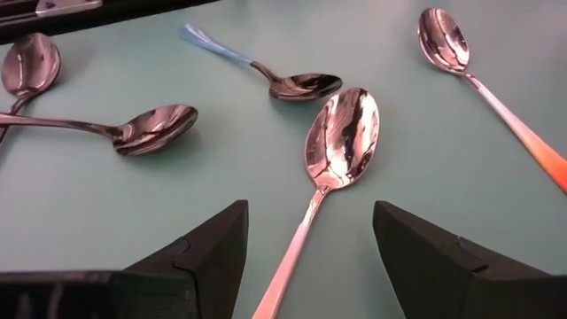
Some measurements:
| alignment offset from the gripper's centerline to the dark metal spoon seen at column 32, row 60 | 18.0 cm left / 5.4 cm up. |
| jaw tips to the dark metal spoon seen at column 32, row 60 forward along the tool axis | 10.4 cm. |
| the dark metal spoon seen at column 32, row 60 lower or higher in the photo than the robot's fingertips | Higher. |
